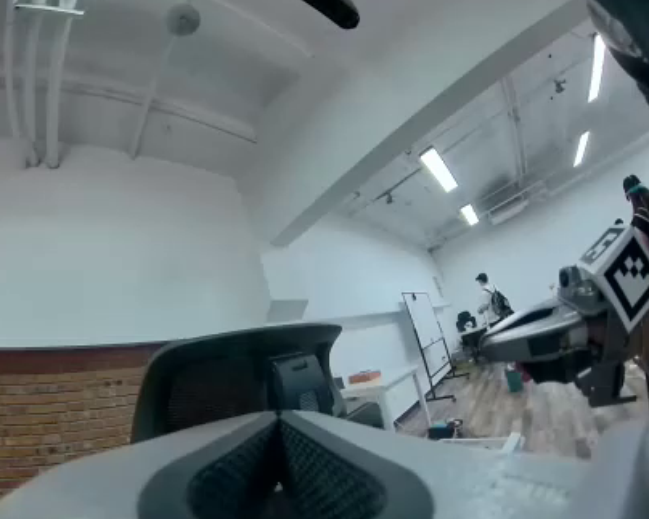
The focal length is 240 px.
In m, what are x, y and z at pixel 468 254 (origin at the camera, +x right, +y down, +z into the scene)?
(2.735, -0.129, 4.477)

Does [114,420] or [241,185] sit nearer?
[114,420]

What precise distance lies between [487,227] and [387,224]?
2068 mm

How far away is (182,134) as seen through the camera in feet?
5.779

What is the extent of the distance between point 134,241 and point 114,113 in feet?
3.626

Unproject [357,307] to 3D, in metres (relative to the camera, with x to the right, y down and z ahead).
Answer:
(0.369, 0.523, 2.655)

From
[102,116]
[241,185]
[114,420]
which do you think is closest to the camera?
[114,420]

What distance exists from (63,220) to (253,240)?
57.24 inches

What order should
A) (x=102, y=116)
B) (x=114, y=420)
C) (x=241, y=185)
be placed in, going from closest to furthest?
1. (x=114, y=420)
2. (x=102, y=116)
3. (x=241, y=185)

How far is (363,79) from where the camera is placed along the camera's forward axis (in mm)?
1355

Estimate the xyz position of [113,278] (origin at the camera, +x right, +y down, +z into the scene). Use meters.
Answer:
(-1.283, 0.093, 1.125)

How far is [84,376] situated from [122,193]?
1271mm

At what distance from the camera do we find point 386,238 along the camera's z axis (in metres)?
3.799

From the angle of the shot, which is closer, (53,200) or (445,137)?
(53,200)

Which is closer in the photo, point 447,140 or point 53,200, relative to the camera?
point 53,200

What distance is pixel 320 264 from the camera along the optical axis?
2481 millimetres

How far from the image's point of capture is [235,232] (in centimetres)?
193.3

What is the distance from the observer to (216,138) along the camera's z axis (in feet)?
6.400

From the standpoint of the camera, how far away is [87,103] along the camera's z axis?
110.8 centimetres

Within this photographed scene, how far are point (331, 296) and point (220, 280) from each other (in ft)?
3.759

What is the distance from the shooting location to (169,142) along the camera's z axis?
1.758 meters

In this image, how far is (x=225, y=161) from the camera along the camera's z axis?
2.188m

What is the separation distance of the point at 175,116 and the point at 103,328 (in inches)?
67.63
